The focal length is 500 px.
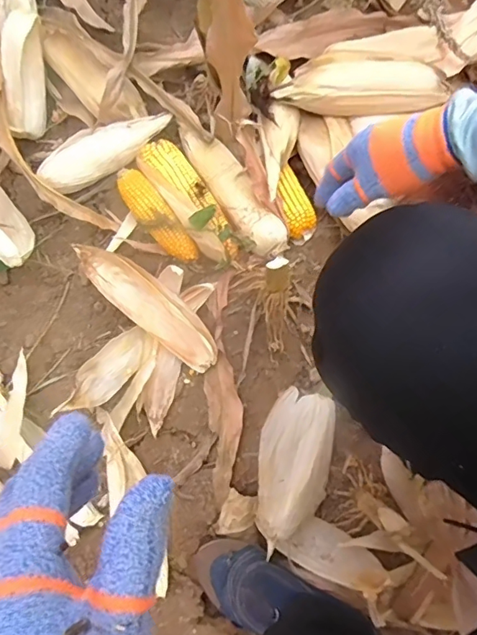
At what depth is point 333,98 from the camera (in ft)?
2.157

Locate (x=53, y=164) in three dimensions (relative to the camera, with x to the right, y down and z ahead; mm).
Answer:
(-256, -211, 683)

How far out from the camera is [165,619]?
619mm

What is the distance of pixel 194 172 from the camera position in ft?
2.245

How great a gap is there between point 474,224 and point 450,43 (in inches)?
11.48

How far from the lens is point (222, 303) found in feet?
2.205

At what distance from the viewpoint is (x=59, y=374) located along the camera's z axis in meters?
0.689

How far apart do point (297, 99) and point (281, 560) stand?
0.609 metres

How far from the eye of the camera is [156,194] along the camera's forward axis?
689mm

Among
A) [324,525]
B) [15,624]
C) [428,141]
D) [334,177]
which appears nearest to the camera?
[15,624]

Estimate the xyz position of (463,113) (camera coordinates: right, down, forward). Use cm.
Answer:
(15.5, -14.1, 34.0)

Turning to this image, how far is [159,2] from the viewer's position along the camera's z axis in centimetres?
78.6

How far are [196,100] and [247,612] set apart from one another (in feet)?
2.210

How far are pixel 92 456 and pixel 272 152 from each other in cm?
51.2

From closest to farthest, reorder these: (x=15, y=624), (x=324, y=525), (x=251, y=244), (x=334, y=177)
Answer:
(x=15, y=624) < (x=334, y=177) < (x=324, y=525) < (x=251, y=244)

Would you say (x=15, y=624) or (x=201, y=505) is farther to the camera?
(x=201, y=505)

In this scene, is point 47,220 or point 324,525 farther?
point 47,220

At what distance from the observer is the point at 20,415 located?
24.24 inches

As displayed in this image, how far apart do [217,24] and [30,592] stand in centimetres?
54.9

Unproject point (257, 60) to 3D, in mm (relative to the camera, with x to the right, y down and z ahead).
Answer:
(28, -374, 720)

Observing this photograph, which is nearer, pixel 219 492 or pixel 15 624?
pixel 15 624

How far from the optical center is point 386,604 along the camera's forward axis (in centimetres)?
60.9

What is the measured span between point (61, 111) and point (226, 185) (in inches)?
10.76
